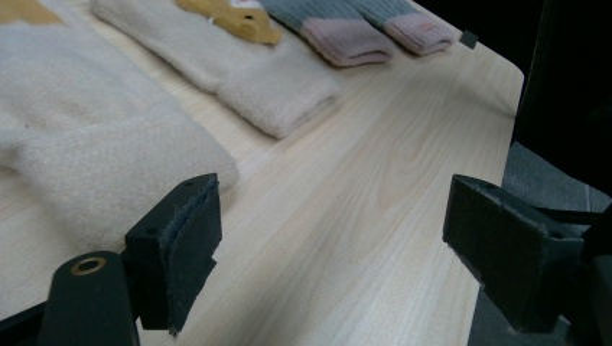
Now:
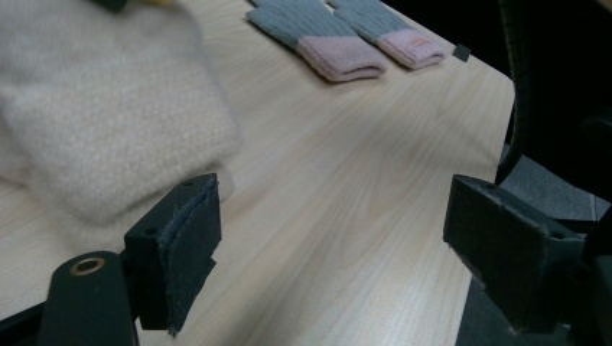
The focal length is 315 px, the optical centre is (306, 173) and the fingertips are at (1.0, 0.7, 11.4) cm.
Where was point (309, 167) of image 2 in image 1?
[315, 156]
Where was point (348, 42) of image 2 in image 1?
[354, 25]
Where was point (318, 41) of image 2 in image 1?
[323, 23]
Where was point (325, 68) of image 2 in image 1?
[331, 52]
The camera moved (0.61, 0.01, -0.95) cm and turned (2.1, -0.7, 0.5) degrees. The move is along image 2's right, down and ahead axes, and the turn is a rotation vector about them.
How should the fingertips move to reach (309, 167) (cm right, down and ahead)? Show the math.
Match in image 1: (315, 156)
Lens distortion: small, but there's too little parallax to triangulate reliably
Estimated depth ≈ 20.3 cm
Right of the camera = (x - centre x) * depth / focal length = (309 - 306) * 20.3 / 315 = 0.2 cm
Down from the camera = (y - centre y) * depth / focal length = (167 - 173) * 20.3 / 315 = -0.4 cm
From the fingertips = (right, down, depth) - fingertips = (0.2, -0.4, 20.3) - (1.0, 0.7, 11.4) = (-0.8, -1.1, 8.9) cm
Would the fingertips close on that exact spot? no
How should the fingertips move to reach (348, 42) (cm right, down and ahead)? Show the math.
Match in image 1: (354, 25)
Lens distortion: small
With the camera's turn undone = (354, 25) rotated by (-2.1, 0.7, -0.5) degrees = (356, 38)
Shift in x = 356 - 348 = 8 px, too small to triangulate
Estimated depth ≈ 29.7 cm
Right of the camera = (x - centre x) * depth / focal length = (348 - 306) * 29.7 / 315 = 4.0 cm
Down from the camera = (y - centre y) * depth / focal length = (42 - 173) * 29.7 / 315 = -12.4 cm
From the fingertips = (right, down, depth) - fingertips = (4.0, -12.4, 29.7) - (1.0, 0.7, 11.4) = (3.0, -13.1, 18.3) cm
Would the fingertips close on that exact spot? no
